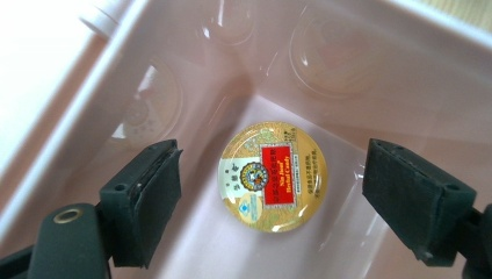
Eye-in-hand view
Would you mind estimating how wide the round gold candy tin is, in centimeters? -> About 7.0 cm.
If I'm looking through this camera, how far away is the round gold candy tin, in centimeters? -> It's about 16.3 cm away.
